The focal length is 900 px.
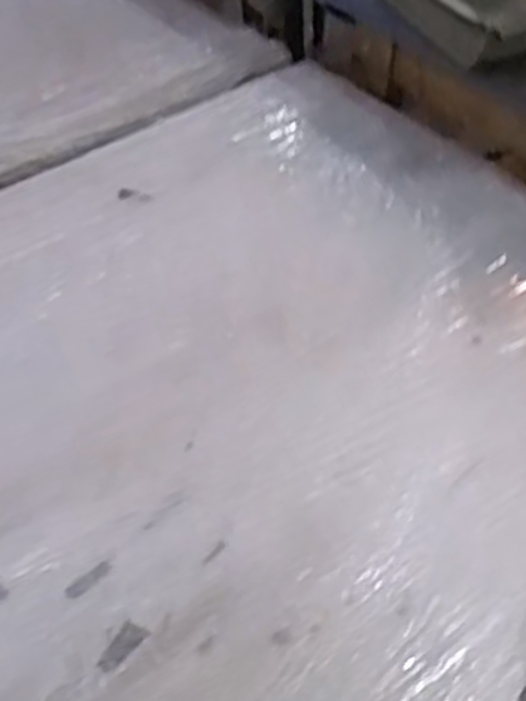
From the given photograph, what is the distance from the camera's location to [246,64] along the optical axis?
1.498 meters

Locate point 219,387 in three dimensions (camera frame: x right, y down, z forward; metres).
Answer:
(-0.049, 0.043, 1.019)

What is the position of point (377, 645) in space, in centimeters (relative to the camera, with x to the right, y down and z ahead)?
(10.6, 27.3, 80.8)

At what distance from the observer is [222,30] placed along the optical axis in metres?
1.586

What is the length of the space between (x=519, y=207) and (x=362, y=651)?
72.1 cm

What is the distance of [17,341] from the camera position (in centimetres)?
106.4

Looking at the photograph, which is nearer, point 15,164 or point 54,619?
point 54,619

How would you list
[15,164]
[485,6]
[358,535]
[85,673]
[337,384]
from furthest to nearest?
[15,164] → [485,6] → [337,384] → [358,535] → [85,673]

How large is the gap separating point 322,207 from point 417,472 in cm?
46.5

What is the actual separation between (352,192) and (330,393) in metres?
0.387

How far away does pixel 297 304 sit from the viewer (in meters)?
1.116

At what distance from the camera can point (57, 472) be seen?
36.58 inches

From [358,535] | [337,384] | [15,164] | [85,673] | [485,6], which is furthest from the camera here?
[15,164]

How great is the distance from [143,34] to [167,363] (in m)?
0.758

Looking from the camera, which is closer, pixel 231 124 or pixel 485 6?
pixel 485 6

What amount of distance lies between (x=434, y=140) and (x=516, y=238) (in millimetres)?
250

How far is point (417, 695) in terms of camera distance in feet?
2.539

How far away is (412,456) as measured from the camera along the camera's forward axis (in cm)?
94.4

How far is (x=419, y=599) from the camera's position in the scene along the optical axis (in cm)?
83.9

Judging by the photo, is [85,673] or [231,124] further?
[231,124]

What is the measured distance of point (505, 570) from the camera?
33.91 inches

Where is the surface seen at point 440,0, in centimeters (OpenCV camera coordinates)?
(23.2, -45.4, 119.5)

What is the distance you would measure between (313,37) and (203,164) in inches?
63.02
